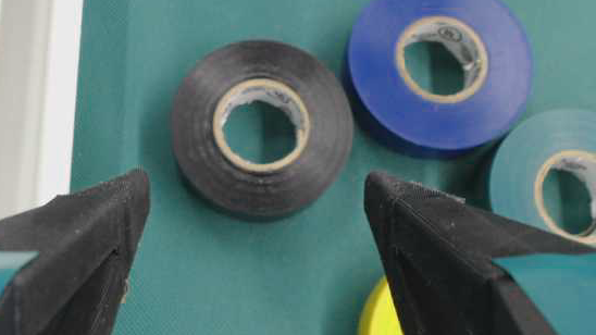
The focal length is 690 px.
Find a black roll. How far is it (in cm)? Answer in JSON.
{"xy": [244, 72], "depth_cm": 27.0}
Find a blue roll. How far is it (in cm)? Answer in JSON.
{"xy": [447, 11], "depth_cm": 28.4}
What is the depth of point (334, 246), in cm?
27.1
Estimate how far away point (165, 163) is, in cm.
27.6
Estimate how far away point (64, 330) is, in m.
0.131
